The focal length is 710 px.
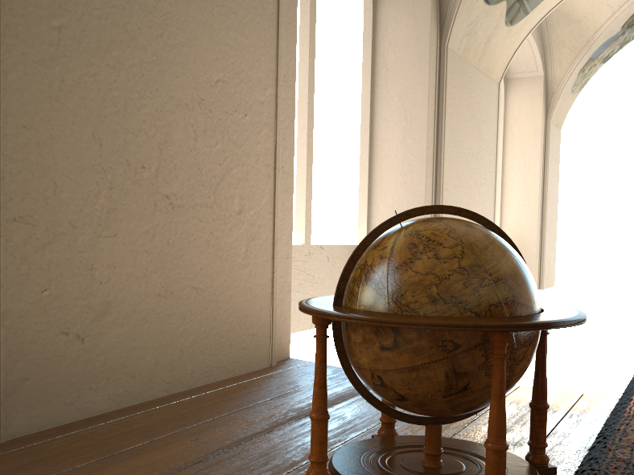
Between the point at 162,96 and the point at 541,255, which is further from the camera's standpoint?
the point at 541,255

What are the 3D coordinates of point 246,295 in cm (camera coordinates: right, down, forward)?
(-64, 53, 647)

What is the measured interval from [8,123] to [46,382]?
163cm

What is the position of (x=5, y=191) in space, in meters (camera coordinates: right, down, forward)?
(-1.85, -0.27, 4.21)

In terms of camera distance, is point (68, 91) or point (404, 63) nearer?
point (68, 91)

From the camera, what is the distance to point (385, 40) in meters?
11.0

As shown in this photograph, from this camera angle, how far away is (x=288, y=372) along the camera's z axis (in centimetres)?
657

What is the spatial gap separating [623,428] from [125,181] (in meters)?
3.84

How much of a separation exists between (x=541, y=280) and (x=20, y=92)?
615 inches

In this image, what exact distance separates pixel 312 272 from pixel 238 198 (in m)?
3.42

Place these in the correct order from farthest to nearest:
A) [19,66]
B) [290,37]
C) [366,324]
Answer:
1. [290,37]
2. [19,66]
3. [366,324]

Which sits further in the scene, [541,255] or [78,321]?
[541,255]

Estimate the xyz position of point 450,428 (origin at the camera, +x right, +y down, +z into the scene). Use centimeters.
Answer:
(90, 130, 479)

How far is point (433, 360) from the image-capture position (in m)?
2.85

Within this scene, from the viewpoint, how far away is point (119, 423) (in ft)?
15.4

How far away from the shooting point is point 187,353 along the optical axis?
5735 millimetres

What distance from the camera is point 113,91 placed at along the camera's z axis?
16.4 feet

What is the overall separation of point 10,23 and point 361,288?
9.08 feet

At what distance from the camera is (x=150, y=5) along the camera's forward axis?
17.4ft

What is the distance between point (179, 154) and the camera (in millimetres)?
5610

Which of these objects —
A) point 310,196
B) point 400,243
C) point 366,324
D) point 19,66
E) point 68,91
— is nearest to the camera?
point 366,324

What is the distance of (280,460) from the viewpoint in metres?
4.02

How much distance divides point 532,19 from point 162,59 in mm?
9899
